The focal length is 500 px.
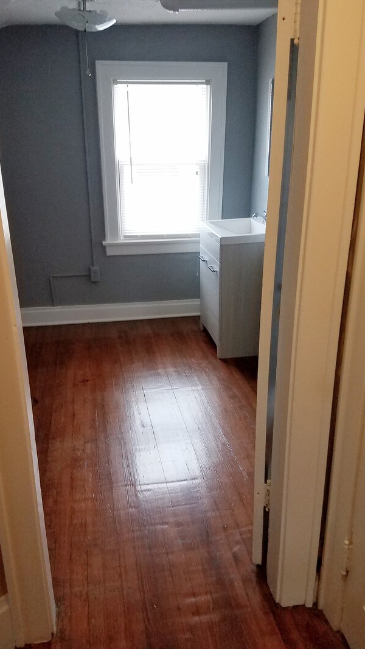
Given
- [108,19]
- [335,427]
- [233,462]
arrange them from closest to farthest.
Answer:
[335,427], [233,462], [108,19]

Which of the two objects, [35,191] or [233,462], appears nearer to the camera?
[233,462]

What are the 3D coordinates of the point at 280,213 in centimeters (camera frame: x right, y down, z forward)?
(28, -31, 143)

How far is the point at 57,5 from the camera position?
10.5 feet

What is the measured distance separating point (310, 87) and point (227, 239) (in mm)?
2120

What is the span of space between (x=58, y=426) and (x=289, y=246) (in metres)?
1.90

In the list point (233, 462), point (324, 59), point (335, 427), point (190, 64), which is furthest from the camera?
point (190, 64)

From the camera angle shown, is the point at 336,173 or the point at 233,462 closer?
the point at 336,173

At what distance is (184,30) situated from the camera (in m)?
3.86

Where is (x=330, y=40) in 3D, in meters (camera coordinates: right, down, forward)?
(0.33, -0.64, 1.14)

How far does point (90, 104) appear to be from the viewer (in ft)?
12.8

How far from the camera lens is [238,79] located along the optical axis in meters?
4.01

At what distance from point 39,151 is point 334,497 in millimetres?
3476

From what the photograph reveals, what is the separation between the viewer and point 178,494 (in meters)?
2.22

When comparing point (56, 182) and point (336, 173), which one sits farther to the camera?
point (56, 182)

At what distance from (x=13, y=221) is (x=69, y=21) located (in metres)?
1.61

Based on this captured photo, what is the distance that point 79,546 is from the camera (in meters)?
1.93

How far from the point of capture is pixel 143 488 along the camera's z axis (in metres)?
2.26

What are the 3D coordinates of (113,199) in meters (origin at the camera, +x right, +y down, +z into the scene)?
(-0.57, -1.03, 4.15)

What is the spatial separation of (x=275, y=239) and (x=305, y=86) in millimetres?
397

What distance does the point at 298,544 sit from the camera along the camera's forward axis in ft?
5.17

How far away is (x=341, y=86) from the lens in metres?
1.17

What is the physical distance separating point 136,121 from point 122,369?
1969mm
